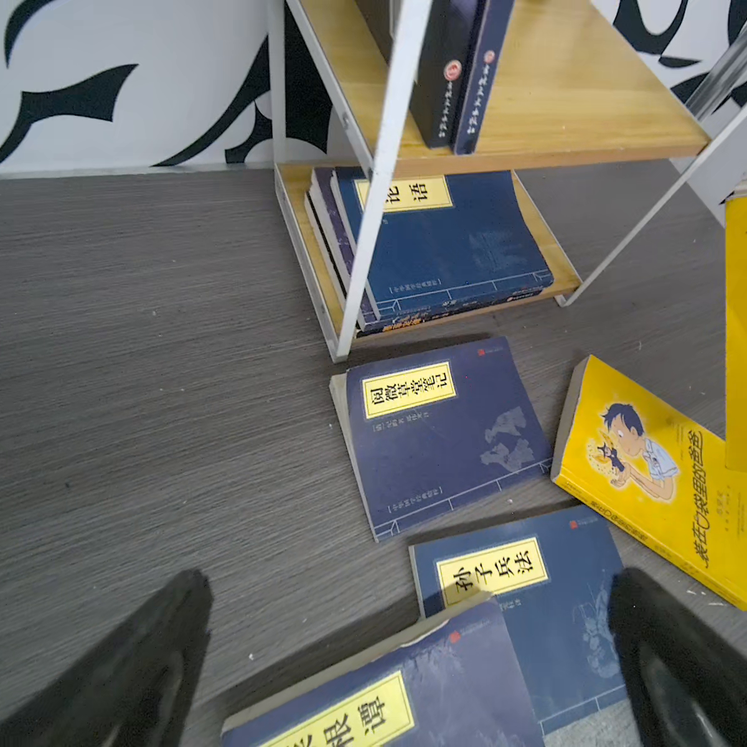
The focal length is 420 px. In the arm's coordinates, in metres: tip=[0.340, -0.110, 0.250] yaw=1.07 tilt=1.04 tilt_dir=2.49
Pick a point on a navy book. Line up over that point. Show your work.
Navy book: pixel (444, 437)
Going straight down, the gripper lands at: (320, 623)
Gap right in the picture ≈ 0.093 m
Gap up in the picture ≈ 0.130 m
Picture right, in the arm's axes = (cos(yaw), sin(yaw)) = (cos(1.07), sin(1.07)) = (0.480, 0.877)
Picture up, in the arm's axes = (-sin(yaw), cos(yaw)) = (-0.877, 0.480)
Move = gap right * picture right + gap up * picture up = 0.093 * (0.480, 0.877) + 0.130 * (-0.877, 0.480) = (-0.069, 0.144) m
Goal = tip + move = (0.340, -0.110) + (-0.069, 0.144) = (0.271, 0.034) m
Length of the move = sqrt((-0.069)^2 + 0.144^2) = 0.160 m
Lined up already (within 0.02 m)? 0.160 >= 0.02, so no
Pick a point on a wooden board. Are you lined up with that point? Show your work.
Wooden board: pixel (581, 104)
Going straight down, the gripper lands at: (320, 623)
Gap right in the picture ≈ 0.135 m
Gap up in the picture ≈ 0.286 m
Picture right, in the arm's axes = (cos(yaw), sin(yaw)) = (cos(1.07), sin(1.07)) = (0.480, 0.877)
Picture up, in the arm's axes = (-sin(yaw), cos(yaw)) = (-0.877, 0.480)
Move = gap right * picture right + gap up * picture up = 0.135 * (0.480, 0.877) + 0.286 * (-0.877, 0.480) = (-0.186, 0.256) m
Goal = tip + move = (0.340, -0.110) + (-0.186, 0.256) = (0.154, 0.146) m
Length of the move = sqrt((-0.186)^2 + 0.256^2) = 0.316 m
Lined up (within 0.02 m)? 0.316 >= 0.02, so no
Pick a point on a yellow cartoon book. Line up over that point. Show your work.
Yellow cartoon book: pixel (638, 460)
Going straight down, the gripper lands at: (320, 623)
Gap right in the picture ≈ 0.289 m
Gap up in the picture ≈ 0.124 m
Picture right, in the arm's axes = (cos(yaw), sin(yaw)) = (cos(1.07), sin(1.07)) = (0.480, 0.877)
Picture up, in the arm's axes = (-sin(yaw), cos(yaw)) = (-0.877, 0.480)
Move = gap right * picture right + gap up * picture up = 0.289 * (0.480, 0.877) + 0.124 * (-0.877, 0.480) = (0.030, 0.313) m
Goal = tip + move = (0.340, -0.110) + (0.030, 0.313) = (0.370, 0.203) m
Length of the move = sqrt(0.030^2 + 0.313^2) = 0.314 m
Lined up already (within 0.02 m)? 0.314 >= 0.02, so no
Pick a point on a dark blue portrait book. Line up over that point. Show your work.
Dark blue portrait book: pixel (436, 686)
Going straight down, the gripper lands at: (320, 623)
Gap right in the picture ≈ 0.074 m
Gap up in the picture ≈ -0.033 m
Picture right, in the arm's axes = (cos(yaw), sin(yaw)) = (cos(1.07), sin(1.07)) = (0.480, 0.877)
Picture up, in the arm's axes = (-sin(yaw), cos(yaw)) = (-0.877, 0.480)
Move = gap right * picture right + gap up * picture up = 0.074 * (0.480, 0.877) + (-0.033) * (-0.877, 0.480) = (0.064, 0.049) m
Goal = tip + move = (0.340, -0.110) + (0.064, 0.049) = (0.404, -0.061) m
Length of the move = sqrt(0.064^2 + 0.049^2) = 0.081 m
Lined up already (within 0.02 m)? 0.081 >= 0.02, so no
